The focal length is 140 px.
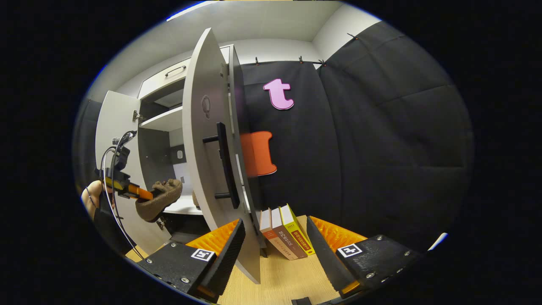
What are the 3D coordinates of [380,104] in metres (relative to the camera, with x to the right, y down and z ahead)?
(0.664, -0.356, 0.563)

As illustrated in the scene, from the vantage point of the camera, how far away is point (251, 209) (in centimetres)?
41.9

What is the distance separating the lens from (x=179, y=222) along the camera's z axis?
0.599m

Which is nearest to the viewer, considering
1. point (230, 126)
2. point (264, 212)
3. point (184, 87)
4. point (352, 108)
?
point (184, 87)

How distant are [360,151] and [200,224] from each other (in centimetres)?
119.1

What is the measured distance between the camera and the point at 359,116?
2.510 feet

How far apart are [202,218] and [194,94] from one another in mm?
870

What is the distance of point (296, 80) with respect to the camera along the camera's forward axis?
957 millimetres

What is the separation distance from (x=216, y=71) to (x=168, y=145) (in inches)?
27.33

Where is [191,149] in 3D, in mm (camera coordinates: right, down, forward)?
(-108, -10, 161)

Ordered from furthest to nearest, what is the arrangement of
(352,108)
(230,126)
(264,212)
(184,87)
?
(352,108), (264,212), (230,126), (184,87)

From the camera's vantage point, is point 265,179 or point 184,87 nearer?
point 184,87

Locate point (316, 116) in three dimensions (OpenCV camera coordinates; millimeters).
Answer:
(346, -342, 946)

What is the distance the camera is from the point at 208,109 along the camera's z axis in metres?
0.230

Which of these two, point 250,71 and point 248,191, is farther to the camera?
point 250,71

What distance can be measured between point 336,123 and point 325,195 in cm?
65.7

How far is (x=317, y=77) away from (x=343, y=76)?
0.250 meters

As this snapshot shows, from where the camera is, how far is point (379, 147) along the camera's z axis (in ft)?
2.150

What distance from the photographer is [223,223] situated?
0.196 metres

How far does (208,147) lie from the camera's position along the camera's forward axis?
0.698 feet

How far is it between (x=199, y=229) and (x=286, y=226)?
1.766 ft

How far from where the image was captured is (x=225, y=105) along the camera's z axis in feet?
1.211
